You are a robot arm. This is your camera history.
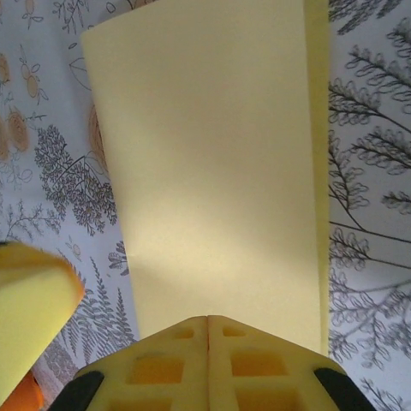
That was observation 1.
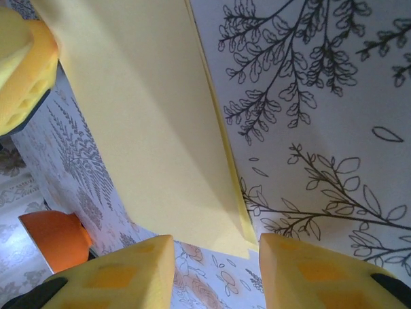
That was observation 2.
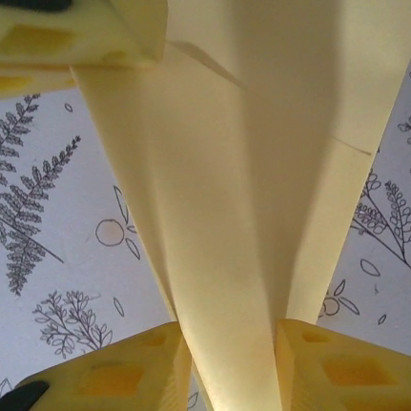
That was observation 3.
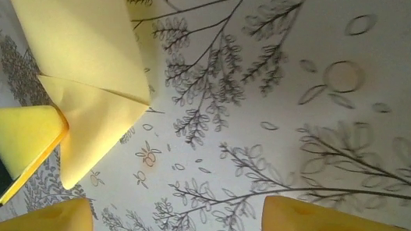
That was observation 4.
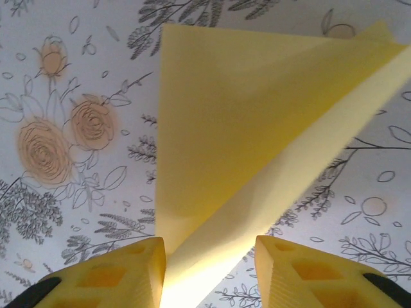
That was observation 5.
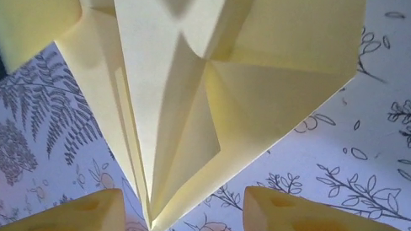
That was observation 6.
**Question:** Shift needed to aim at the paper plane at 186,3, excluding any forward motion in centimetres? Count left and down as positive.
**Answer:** [-0.1, -4.8]

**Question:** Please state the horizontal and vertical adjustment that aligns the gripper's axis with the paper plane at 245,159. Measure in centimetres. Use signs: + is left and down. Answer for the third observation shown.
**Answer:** [-0.4, -3.6]

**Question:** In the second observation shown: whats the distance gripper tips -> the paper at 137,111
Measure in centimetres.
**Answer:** 6.5

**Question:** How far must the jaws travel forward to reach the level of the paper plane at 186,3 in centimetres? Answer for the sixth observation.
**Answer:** 4.0

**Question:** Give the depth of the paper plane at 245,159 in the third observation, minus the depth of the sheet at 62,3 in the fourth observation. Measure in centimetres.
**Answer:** -3.8

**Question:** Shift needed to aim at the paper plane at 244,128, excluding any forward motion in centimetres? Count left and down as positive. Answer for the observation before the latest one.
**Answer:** [-1.5, -3.6]

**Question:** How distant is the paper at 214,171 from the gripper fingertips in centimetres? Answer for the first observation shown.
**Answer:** 5.5

